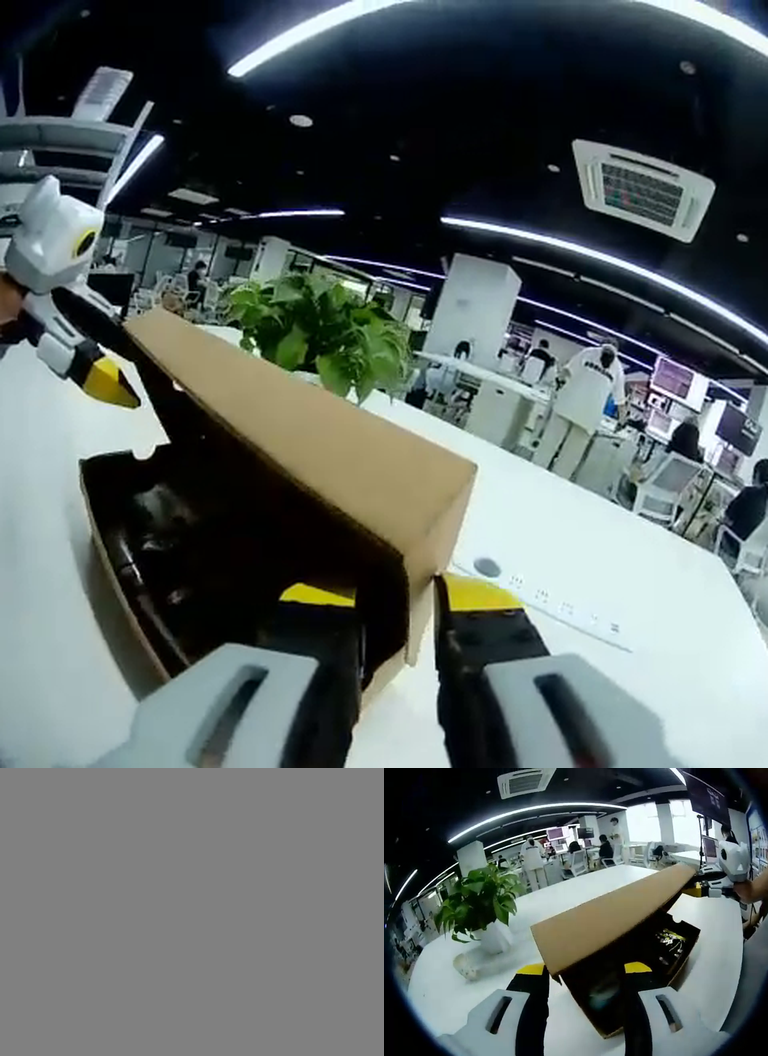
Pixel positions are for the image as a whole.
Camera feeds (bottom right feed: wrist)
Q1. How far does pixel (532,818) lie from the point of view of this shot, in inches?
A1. It's 164.5in away.

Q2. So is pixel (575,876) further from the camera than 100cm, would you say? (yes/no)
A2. yes

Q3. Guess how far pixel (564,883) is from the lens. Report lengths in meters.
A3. 0.945m, roughly.

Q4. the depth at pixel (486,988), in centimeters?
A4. About 23.8cm from the camera.

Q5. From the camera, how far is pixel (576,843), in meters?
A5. It's 2.454m away.

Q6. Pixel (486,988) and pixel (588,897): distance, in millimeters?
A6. My estimate is 606mm.

